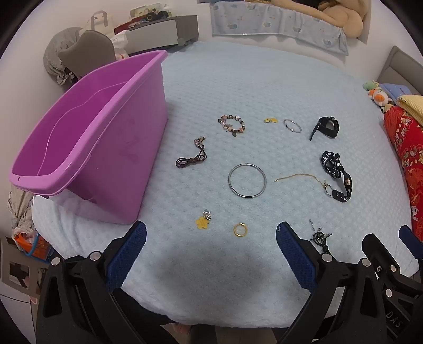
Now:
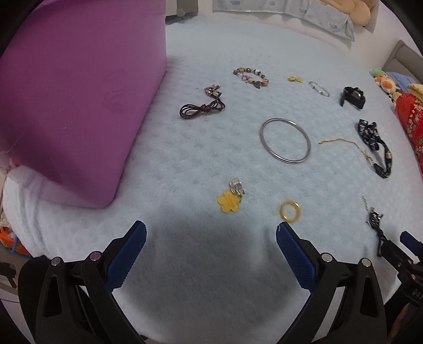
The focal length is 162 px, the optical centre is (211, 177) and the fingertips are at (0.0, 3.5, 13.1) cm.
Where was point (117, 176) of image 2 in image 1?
[138, 205]
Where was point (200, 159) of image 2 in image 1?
[188, 197]
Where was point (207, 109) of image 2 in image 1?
[193, 161]
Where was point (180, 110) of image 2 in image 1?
[176, 161]
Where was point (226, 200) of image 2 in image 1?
[200, 222]
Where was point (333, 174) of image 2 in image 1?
[281, 204]
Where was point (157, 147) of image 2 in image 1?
[162, 188]
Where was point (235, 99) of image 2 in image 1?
[215, 150]
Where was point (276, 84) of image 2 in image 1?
[251, 129]
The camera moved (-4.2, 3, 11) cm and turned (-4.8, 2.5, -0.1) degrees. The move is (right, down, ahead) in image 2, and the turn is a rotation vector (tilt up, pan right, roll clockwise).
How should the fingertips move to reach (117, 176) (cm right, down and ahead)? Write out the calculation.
Same point in image 1: (138, 205)
Lens distortion: too large to triangulate
Estimated depth ≈ 14.8 cm
Right of the camera ≈ -9.8 cm
Down from the camera ≈ 0.0 cm
From the fingertips = (right, down, depth) − fingertips = (-9.8, 0.0, 14.8) − (0.0, 3.5, 13.1) = (-9.8, -3.5, 1.7) cm
Between the fingers? no
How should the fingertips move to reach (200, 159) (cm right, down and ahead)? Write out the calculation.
Same point in image 1: (188, 197)
Lens distortion: small
Corrected for the turn = (188, 197) rotated by (4.8, -2.5, 0.1) degrees = (181, 183)
Disparity in y = 183 − 159 = 24 px
Pixels from centre = 183 − 177 = 6 px
Depth = (focal length × move down − pixels from centre × move ahead) ÷ disparity = (162 × 3 − 6 × 11) ÷ 24 = (486 − 66) ÷ 24 = 420 ÷ 24 = 17.5 cm
Right of the camera = (x − centre x) × depth ÷ focal length = (200 − 211) × 17.5 ÷ 162 = -1.2 cm
Down from the camera = (y − centre y) × depth ÷ focal length = (159 − 177) × 17.5 ÷ 162 = -1.9 cm
From the fingertips = (right, down, depth) − fingertips = (-1.2, -1.9, 17.5) − (0.0, 3.5, 13.1) = (-1.2, -5.4, 4.4) cm
Between the fingers? no
